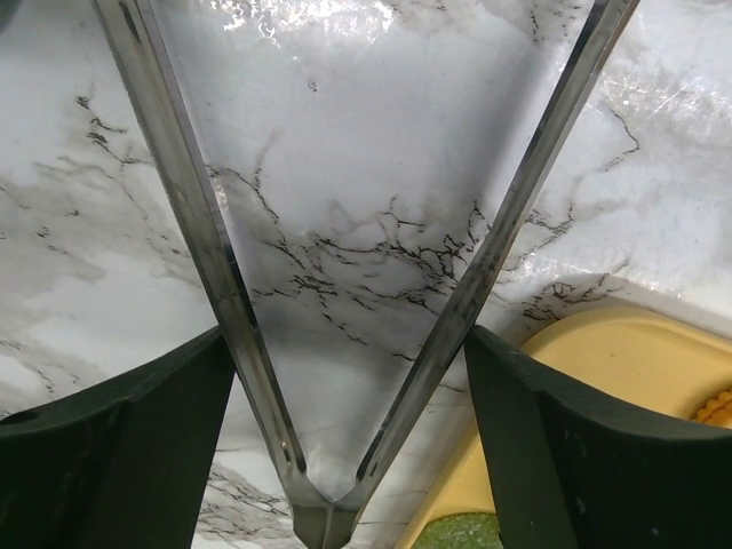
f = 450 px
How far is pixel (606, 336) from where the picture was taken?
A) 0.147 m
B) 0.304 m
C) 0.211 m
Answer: A)
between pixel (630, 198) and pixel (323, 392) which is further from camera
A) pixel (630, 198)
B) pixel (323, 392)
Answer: B)
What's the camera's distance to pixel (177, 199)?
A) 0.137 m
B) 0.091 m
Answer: A)
